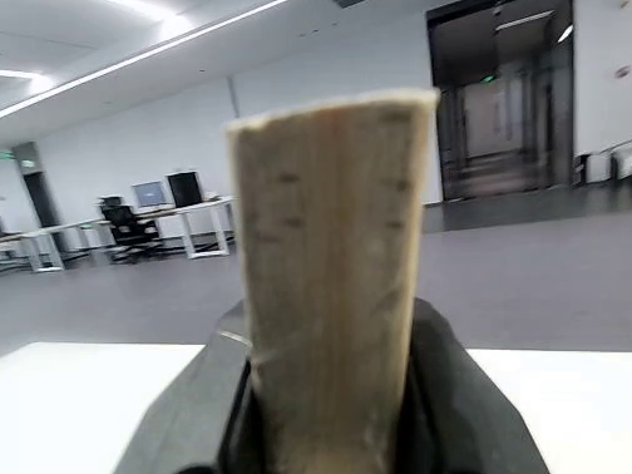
Can you tell how far the spot at (70, 447) is from the camera? Report lengths in m. about 0.419 m
From this vantage point, how far off is the spot at (24, 460)? Report lengths in m. about 0.408 m
So how far away from us is the spot at (305, 448) in this picture? Report lengths in m. about 0.061 m
What distance is the spot at (321, 280) from the camera at? Report lengths in m. about 0.056 m
